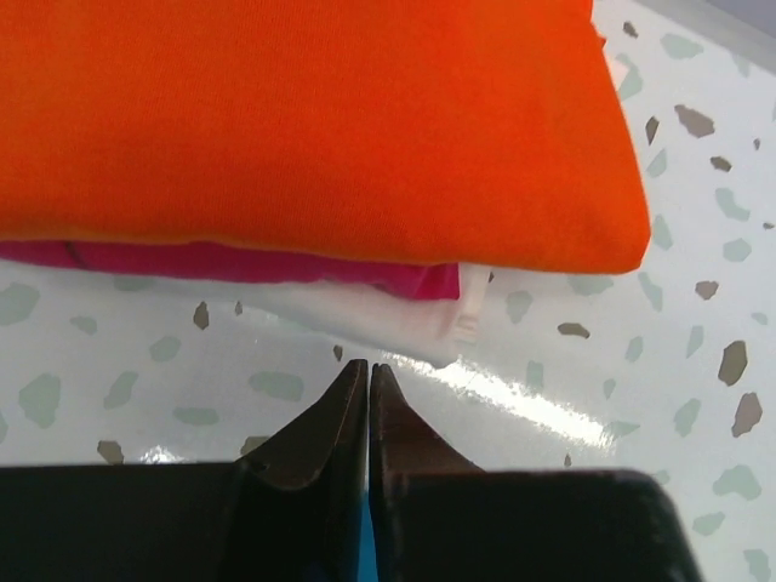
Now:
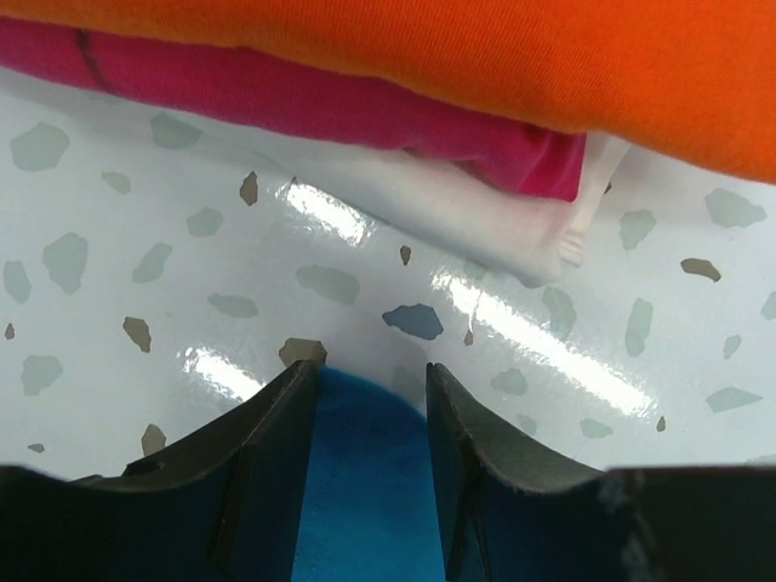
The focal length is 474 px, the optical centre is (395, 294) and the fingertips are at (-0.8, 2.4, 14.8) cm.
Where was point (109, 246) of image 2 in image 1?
[80, 381]
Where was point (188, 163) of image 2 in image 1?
[147, 301]
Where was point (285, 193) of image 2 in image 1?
[232, 315]
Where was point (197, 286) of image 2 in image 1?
[162, 404]
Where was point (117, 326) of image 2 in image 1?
[91, 451]
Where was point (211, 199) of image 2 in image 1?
[169, 328]
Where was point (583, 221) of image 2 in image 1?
[475, 306]
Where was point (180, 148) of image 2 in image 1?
[139, 290]
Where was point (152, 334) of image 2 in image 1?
[124, 452]
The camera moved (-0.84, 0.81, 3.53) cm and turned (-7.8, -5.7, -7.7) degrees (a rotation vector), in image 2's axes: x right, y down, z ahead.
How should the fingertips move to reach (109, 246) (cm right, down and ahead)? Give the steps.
Same point in image 1: (80, 381)
Lens distortion: small
Corrected for the turn = (80, 381) rotated by (7.8, 5.7, 7.7) degrees = (143, 276)
Parallax in x = 143 - 109 = 34 px
Pixels from centre = 143 - 395 = -252 px
Depth = (focal length × move right - pixels from centre × move ahead) / parallax = (474 × (-0.84) - (-252) × 3.53) / 34 = (-398.16 - (-889.56)) / 34 = 491.4 / 34 = 14.5 cm
Right of the camera ≈ -8.9 cm
Down from the camera ≈ -1.5 cm
Offset = (right, down, depth) - fingertips = (-8.9, -1.5, 14.5) - (-0.8, 2.4, 14.8) = (-8.1, -3.9, -0.3) cm
Would the fingertips close on that exact spot? no
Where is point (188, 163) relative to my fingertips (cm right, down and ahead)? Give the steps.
Same point in image 1: (147, 301)
Lens distortion: small
Corrected for the turn = (147, 301) rotated by (7.8, 5.7, 7.7) degrees = (207, 208)
Parallax in y = 208 - 163 = 45 px
Pixels from centre = 208 - 294 = -86 px
Depth = (focal length × move down - pixels from centre × move ahead) / parallax = (474 × 0.81 - (-86) × 3.53) / 45 = (383.94 - (-303.58)) / 45 = 687.52 / 45 = 15.3 cm
Right of the camera = (x - centre x) × depth / focal length = (188 - 395) × 15.3 / 474 = -6.7 cm
Down from the camera = (y - centre y) × depth / focal length = (163 - 294) × 15.3 / 474 = -4.2 cm
Offset = (right, down, depth) - fingertips = (-6.7, -4.2, 15.3) - (-0.8, 2.4, 14.8) = (-5.9, -6.6, 0.5) cm
Would the fingertips close on that exact spot? no
